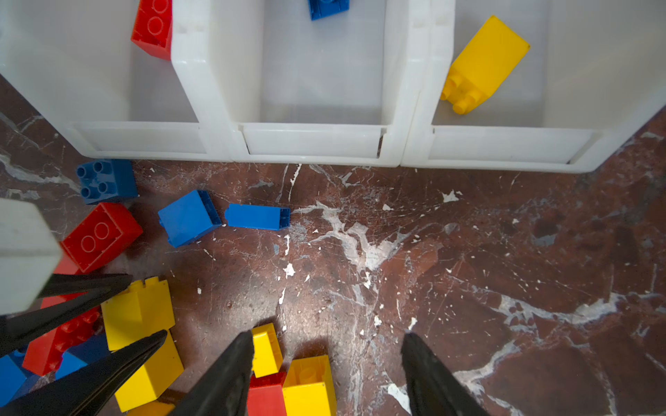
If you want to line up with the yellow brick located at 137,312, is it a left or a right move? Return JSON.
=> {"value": "left"}
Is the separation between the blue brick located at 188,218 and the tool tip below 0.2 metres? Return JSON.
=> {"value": true}
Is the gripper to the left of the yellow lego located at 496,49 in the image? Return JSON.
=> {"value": true}
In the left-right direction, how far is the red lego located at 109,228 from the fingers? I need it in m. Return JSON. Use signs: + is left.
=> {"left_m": 0.174}
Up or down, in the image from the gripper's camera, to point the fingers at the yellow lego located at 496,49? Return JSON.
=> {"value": "up"}
